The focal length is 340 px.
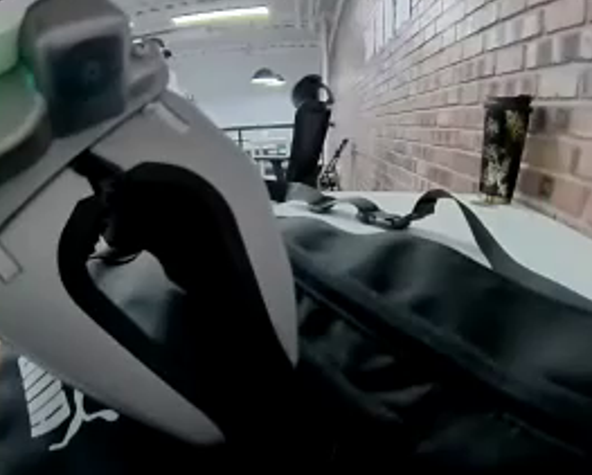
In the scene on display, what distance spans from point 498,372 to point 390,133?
1.837 metres

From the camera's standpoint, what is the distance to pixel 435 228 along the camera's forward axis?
425 millimetres

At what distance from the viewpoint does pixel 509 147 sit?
560 mm

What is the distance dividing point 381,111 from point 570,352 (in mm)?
2114

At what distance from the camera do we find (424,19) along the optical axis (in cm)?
117.0

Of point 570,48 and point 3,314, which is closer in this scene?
point 3,314

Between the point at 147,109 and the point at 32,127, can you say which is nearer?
the point at 32,127

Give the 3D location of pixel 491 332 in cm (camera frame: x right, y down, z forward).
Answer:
(6.0, 2.7, 9.2)

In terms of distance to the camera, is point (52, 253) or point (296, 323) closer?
point (52, 253)

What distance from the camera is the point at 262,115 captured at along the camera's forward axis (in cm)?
452.3

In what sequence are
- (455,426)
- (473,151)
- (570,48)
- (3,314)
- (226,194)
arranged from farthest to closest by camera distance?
(473,151) > (570,48) > (226,194) > (455,426) > (3,314)

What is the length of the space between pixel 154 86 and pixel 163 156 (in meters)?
0.022

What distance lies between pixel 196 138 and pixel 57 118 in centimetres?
4.4

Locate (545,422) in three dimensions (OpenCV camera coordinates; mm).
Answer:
(65, 44, 66)

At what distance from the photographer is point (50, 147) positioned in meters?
0.084

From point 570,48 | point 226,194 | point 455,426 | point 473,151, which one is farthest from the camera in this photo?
point 473,151

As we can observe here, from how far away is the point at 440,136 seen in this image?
107.2cm

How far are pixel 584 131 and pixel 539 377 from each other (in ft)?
1.788

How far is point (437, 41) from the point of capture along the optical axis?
1.053 m

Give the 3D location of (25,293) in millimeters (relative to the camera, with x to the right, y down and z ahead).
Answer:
(-67, 10, 72)

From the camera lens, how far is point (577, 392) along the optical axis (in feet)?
0.218

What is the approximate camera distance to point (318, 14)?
13.286ft

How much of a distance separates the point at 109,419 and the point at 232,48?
4.918 meters
